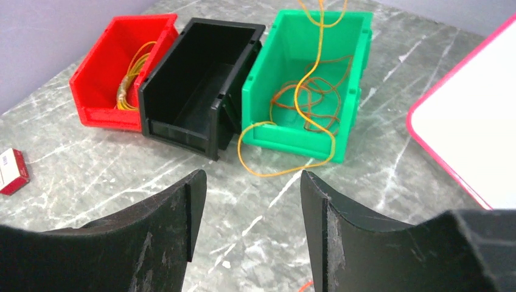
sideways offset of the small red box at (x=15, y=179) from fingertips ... 14 inches to the left.
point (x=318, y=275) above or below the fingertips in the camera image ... Below.
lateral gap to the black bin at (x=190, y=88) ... 4 inches to the left.
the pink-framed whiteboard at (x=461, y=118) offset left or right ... 8 inches to the right.
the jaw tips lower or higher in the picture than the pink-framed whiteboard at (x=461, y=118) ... Lower.
